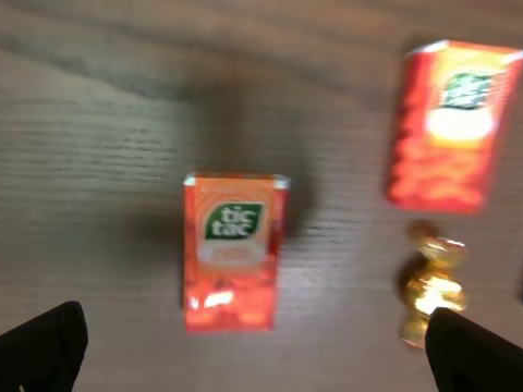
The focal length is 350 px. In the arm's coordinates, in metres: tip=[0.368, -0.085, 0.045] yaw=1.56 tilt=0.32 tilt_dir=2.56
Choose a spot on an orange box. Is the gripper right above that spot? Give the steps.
Orange box: at (235, 201)
Spot straight below the gripper: (232, 264)
Offset right in the picture ≈ 0.001 m
Offset up in the picture ≈ 0.026 m
Picture right, in the arm's axes = (cos(yaw), sin(yaw)) = (cos(1.56), sin(1.56)) = (0.011, 1.000)
Picture up, in the arm's axes = (-sin(yaw), cos(yaw)) = (-1.000, 0.011)
Move = offset right × picture right + offset up × picture up = 0.001 × (0.011, 1.000) + 0.026 × (-1.000, 0.011) = (-0.026, 0.001) m
Goal = tip + move = (0.368, -0.085) + (-0.026, 0.001) = (0.342, -0.084) m
Distance to move = √((-0.026)² + 0.001²) = 0.026 m
Lined up (within 0.02 m)? 0.026 ≥ 0.02, so no
